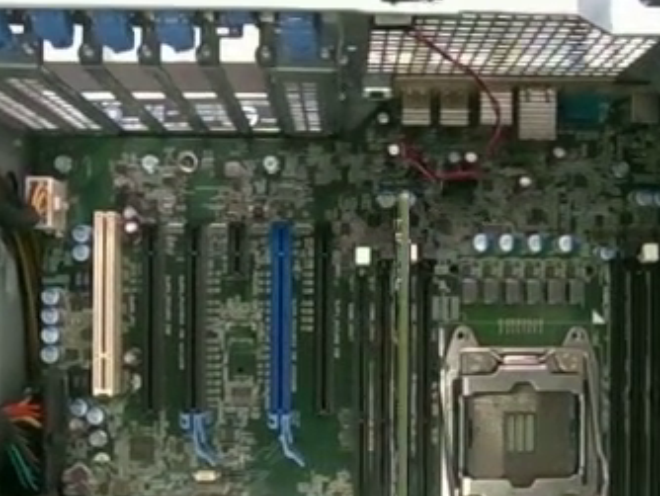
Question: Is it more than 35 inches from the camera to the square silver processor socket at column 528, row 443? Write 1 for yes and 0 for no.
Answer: 0

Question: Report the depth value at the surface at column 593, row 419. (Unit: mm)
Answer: It's roughly 365 millimeters from the lens.

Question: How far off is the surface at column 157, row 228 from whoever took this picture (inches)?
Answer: 15 inches, roughly.

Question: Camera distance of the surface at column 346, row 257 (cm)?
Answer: 38 centimeters, roughly.

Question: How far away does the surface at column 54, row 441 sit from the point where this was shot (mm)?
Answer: The camera is 354 millimeters from the surface at column 54, row 441.

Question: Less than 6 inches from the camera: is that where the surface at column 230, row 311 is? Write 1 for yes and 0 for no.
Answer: 0

